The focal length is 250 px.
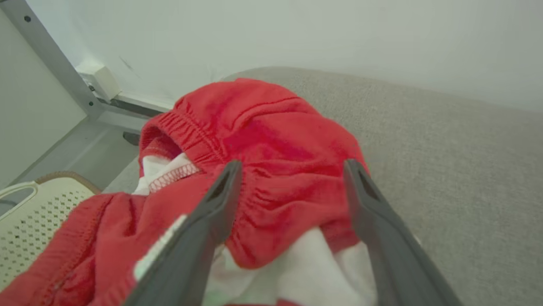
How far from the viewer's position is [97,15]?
1.710ft

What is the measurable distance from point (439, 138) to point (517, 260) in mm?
100

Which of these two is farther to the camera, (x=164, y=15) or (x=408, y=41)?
(x=164, y=15)

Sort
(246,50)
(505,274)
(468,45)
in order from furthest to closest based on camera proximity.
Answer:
(246,50)
(468,45)
(505,274)

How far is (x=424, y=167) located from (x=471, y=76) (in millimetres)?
242

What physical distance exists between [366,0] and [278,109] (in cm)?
25.0

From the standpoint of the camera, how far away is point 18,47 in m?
0.52

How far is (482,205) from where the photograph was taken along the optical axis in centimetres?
14.3

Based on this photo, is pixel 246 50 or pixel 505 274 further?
pixel 246 50

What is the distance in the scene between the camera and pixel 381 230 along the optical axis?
7.4cm

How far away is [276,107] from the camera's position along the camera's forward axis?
0.535 ft

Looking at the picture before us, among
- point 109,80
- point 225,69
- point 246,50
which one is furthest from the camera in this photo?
point 109,80

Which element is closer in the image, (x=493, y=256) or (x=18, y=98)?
(x=493, y=256)

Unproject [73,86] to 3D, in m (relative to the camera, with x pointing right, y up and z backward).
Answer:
(-0.474, 0.159, -0.622)

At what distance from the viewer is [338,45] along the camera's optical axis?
1.193ft

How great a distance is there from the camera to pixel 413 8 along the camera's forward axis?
0.29 m

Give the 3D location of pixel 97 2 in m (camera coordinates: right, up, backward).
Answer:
(-0.336, 0.290, -0.499)

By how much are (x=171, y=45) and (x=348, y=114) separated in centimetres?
41.9

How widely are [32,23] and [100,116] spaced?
0.24 metres

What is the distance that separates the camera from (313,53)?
388mm

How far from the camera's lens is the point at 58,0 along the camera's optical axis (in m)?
0.54

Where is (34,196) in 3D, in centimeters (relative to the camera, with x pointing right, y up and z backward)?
(-44.8, -8.3, -48.4)

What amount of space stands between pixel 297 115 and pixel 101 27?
0.58 metres
